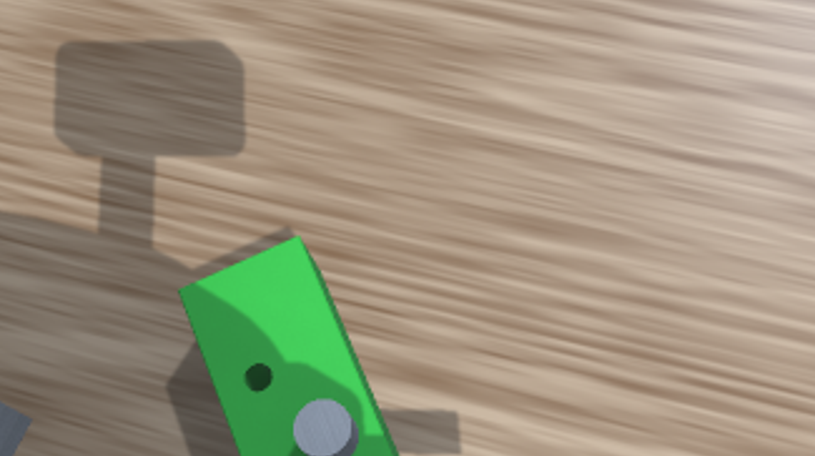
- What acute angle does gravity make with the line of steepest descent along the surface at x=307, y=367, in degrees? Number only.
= 90
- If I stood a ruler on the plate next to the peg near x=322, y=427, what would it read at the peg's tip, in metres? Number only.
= 0.01
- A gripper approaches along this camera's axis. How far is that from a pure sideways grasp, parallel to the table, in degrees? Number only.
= 66
